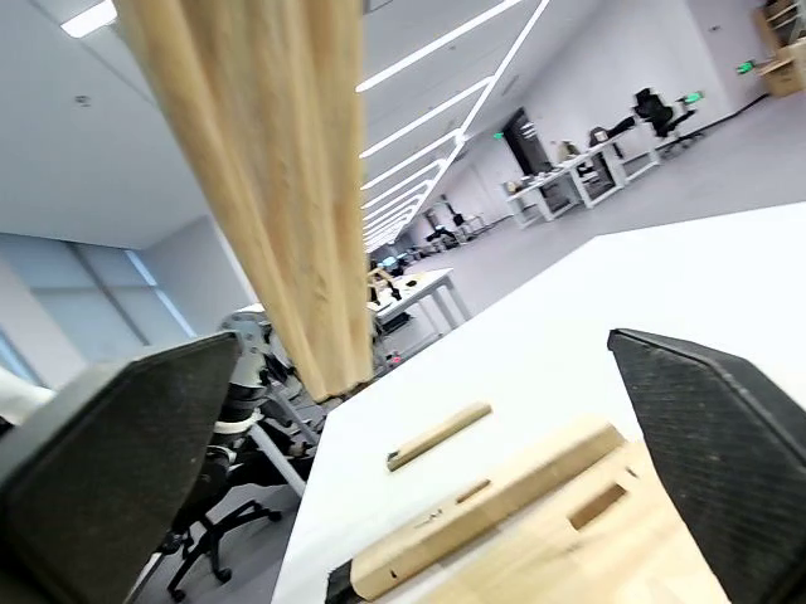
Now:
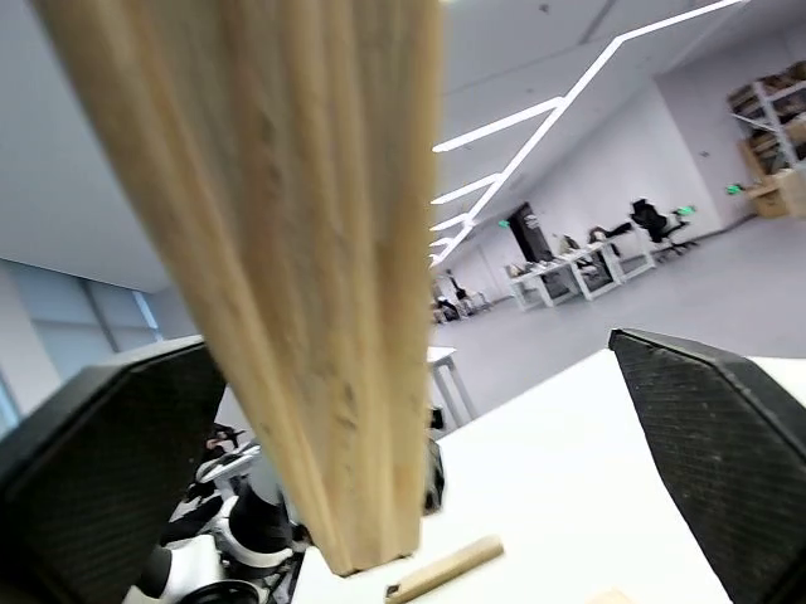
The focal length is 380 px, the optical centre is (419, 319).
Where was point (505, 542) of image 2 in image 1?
[492, 404]
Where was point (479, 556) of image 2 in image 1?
[469, 417]
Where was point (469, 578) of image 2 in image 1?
[460, 436]
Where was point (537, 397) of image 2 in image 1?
[529, 288]
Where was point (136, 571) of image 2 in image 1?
on the gripper
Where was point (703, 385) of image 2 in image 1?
on the gripper
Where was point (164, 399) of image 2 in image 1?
on the gripper
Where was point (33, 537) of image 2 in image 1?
on the gripper
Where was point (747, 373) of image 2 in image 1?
on the gripper
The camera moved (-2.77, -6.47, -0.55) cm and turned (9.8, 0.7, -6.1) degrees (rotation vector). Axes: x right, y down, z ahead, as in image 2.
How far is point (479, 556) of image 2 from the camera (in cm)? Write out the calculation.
Same point in image 1: (469, 417)
Lens distortion: small
Without the rotation = (469, 417) rotated by (-9.8, -0.7, 6.1) degrees = (452, 495)
Parallax in y = 495 - 556 = -61 px
Pixels from centre = 495 - 319 = 176 px
Depth = (focal length * move down - pixels from centre * move ahead) / parallax = (380 * (-6.47) - 176 * (-0.55)) / (-61) = (-2458.6 - (-96.8)) / (-61) = -2361.8 / (-61) = 38.7 cm
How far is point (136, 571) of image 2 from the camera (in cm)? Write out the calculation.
Same point in image 1: it moves with the camera, so can't triangulate
Estimated depth ~ 6.0 cm
